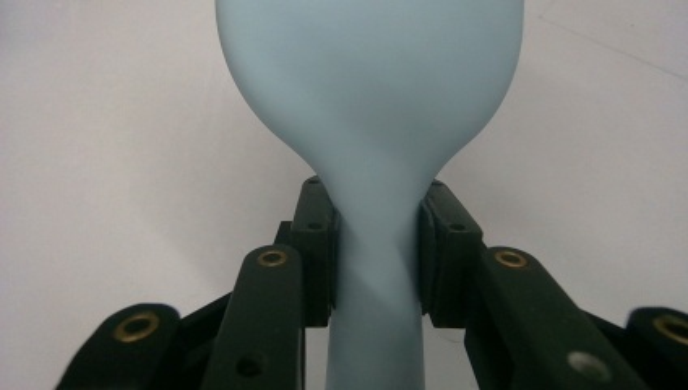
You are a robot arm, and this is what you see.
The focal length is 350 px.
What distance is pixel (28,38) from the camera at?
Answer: Approximately 239 mm.
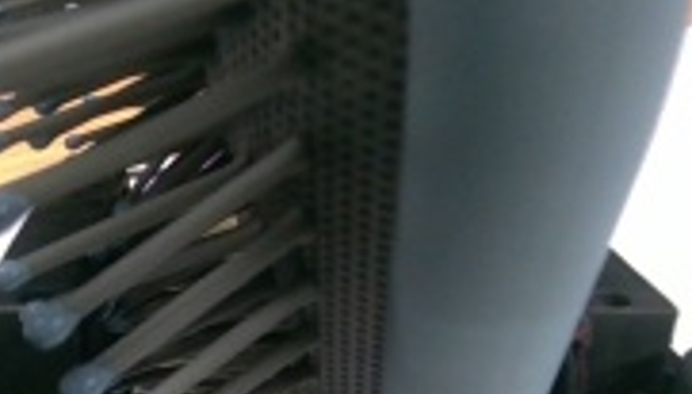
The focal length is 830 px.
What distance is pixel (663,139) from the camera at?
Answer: Approximately 370 mm.
